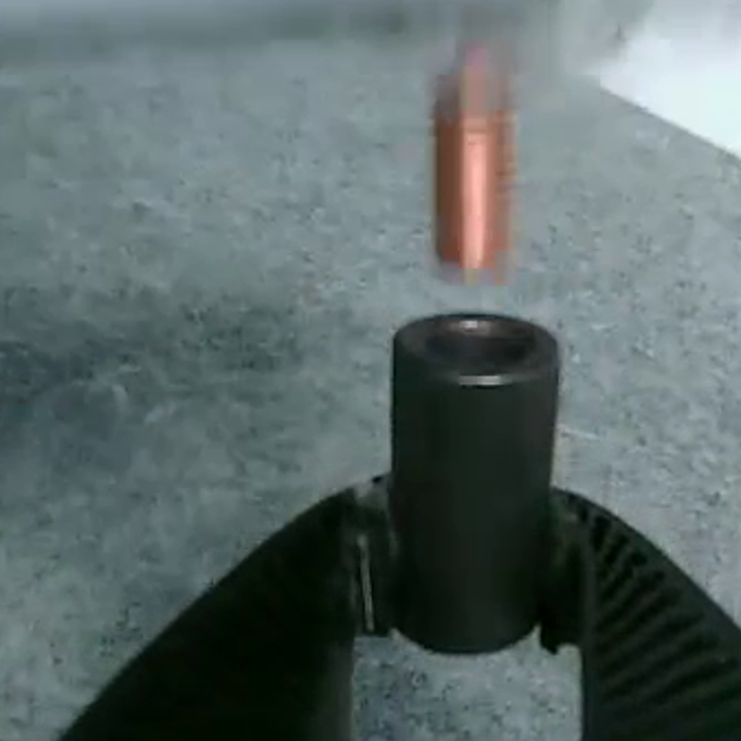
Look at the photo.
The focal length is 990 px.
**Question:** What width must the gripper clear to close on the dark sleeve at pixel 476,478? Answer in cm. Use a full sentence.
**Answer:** The true width of the dark sleeve at pixel 476,478 is 2.0 centimetres.

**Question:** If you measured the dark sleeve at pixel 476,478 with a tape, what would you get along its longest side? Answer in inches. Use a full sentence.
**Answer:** The longest measurement of the dark sleeve at pixel 476,478 is around 1.6 inches.

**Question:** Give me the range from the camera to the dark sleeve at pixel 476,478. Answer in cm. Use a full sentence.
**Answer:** The depth of the dark sleeve at pixel 476,478 is 11.2 centimetres.

